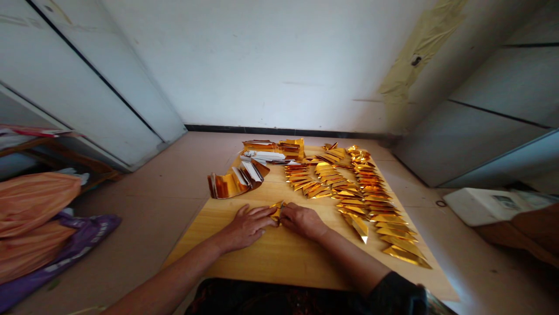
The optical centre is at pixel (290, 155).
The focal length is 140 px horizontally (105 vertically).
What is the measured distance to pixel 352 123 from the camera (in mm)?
1577

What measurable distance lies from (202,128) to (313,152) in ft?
5.29

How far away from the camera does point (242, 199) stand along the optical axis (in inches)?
16.78

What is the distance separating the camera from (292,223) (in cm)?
33.1

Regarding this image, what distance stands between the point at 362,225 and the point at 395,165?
1310mm

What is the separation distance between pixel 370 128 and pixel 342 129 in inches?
13.78

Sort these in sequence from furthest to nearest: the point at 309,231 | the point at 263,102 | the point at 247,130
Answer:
the point at 247,130 → the point at 263,102 → the point at 309,231

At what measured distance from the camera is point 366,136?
1763mm

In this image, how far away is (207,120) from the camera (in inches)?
62.14

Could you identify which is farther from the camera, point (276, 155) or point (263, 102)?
point (263, 102)

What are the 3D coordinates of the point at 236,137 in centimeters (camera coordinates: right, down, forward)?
(-76.9, -34.7, 196.6)

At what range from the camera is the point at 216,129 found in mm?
1688

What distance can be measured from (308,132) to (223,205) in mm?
1501

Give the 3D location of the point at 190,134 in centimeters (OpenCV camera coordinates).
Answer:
(-122.7, -34.6, 168.8)

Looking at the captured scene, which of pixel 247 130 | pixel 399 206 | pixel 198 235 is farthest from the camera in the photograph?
pixel 247 130

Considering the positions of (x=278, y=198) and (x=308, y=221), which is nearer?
(x=308, y=221)

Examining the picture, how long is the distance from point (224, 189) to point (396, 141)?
1783mm

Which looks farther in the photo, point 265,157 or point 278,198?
point 265,157

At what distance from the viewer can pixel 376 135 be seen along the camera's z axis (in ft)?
5.62

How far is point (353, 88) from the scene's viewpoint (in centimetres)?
131.8

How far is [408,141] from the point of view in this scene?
1.36m

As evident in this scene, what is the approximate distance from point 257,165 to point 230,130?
1410mm

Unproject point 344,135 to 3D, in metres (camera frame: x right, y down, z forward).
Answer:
(0.733, -0.356, 1.851)
